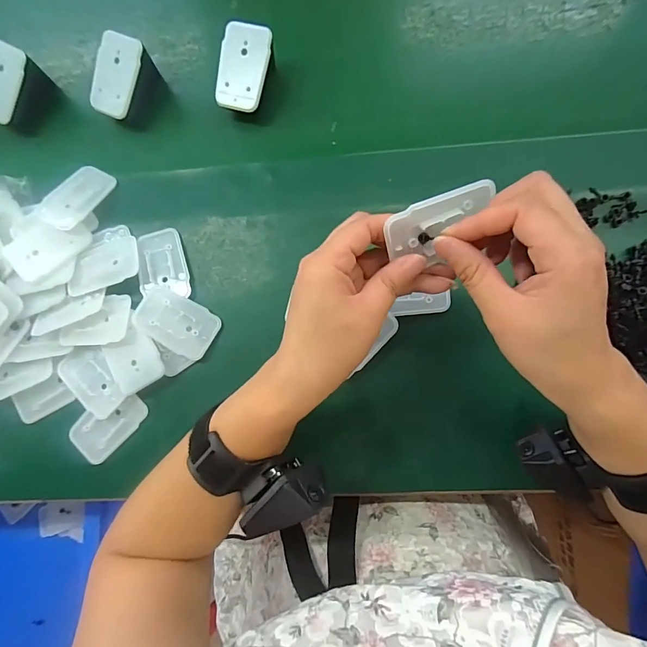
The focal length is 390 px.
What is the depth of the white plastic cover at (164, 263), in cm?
34.8
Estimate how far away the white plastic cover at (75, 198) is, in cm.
36.3
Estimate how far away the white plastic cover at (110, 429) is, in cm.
34.9
